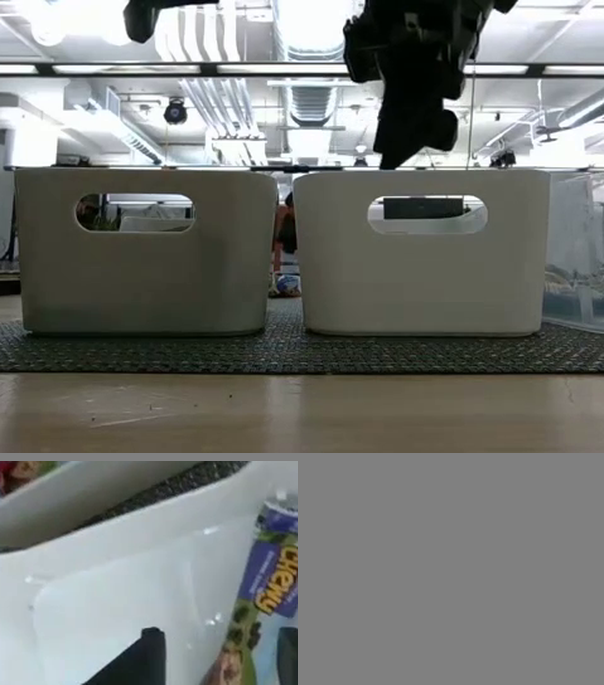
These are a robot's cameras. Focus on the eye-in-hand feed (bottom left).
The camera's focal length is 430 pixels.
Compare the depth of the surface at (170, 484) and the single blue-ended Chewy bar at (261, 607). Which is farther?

For the surface at (170, 484) versus the single blue-ended Chewy bar at (261, 607), the deeper object is the surface at (170, 484).

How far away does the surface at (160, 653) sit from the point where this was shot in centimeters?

The camera is separated from the surface at (160, 653) by 9.2 cm.

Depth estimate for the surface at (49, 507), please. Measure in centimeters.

The distance from the camera to the surface at (49, 507) is 20.3 cm.

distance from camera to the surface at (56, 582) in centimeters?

The camera's distance to the surface at (56, 582) comes out to 26.2 cm.

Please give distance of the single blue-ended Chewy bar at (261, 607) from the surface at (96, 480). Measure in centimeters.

The Euclidean distance from the single blue-ended Chewy bar at (261, 607) to the surface at (96, 480) measures 9.4 cm.

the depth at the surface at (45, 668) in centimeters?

The depth at the surface at (45, 668) is 26.1 cm.

